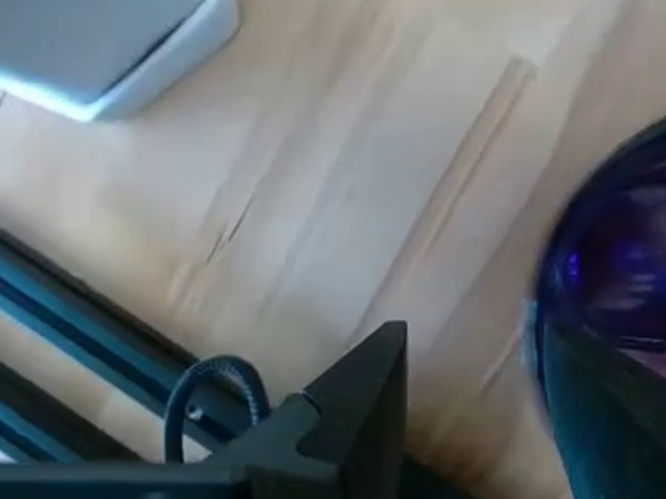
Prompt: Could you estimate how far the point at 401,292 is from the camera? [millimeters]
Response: Around 228 millimeters.

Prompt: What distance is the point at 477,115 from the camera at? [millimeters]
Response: Around 213 millimeters.

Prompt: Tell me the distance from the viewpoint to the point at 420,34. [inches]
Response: Around 8.5 inches.

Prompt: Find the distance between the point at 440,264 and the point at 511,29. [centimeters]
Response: Around 9.3 centimeters.

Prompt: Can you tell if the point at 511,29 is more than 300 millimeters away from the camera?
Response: No.

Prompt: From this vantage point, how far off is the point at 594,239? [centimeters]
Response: Around 20.2 centimeters.

